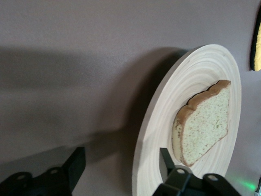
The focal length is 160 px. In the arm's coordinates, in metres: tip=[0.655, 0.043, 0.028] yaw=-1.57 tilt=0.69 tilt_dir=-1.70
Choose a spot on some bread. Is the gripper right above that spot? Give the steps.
Bread: pixel (202, 123)
Where the gripper would land: (106, 148)
Offset right in the picture ≈ 0.155 m
Offset up in the picture ≈ 0.007 m
Picture right, in the arm's axes = (cos(yaw), sin(yaw)) = (cos(-1.57), sin(-1.57)) = (0.001, -1.000)
Picture up, in the arm's axes = (-sin(yaw), cos(yaw)) = (1.000, 0.001)
Move = offset right · picture right + offset up · picture up = 0.155 · (0.001, -1.000) + 0.007 · (1.000, 0.001) = (0.007, -0.155) m
Target = tip + move = (0.655, 0.043) + (0.007, -0.155) = (0.662, -0.112) m
Length of the move = √(0.007² + (-0.155)²) = 0.155 m
Lined up (within 0.02 m)? 0.155 ≥ 0.02, so no
